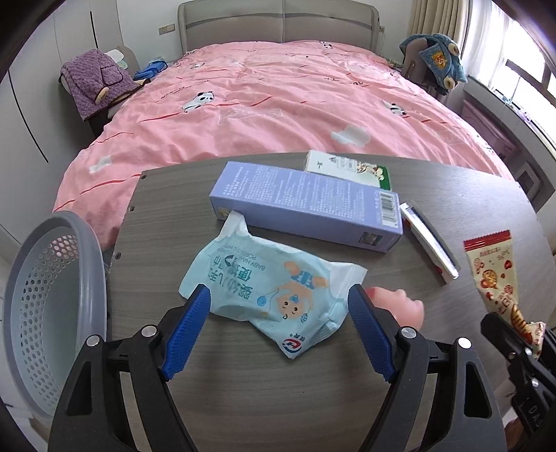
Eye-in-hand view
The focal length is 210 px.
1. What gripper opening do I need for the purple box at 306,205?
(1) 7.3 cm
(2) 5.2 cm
2
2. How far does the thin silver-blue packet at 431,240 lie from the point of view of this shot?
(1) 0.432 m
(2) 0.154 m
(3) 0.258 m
2
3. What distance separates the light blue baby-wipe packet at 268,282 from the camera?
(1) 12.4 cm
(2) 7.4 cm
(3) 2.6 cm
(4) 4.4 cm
1
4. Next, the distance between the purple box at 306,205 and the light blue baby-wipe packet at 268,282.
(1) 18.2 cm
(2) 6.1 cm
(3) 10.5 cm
2
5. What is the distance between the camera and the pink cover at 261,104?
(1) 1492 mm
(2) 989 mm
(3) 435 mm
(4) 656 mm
3
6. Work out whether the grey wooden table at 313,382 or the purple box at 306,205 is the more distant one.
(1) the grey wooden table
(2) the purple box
2
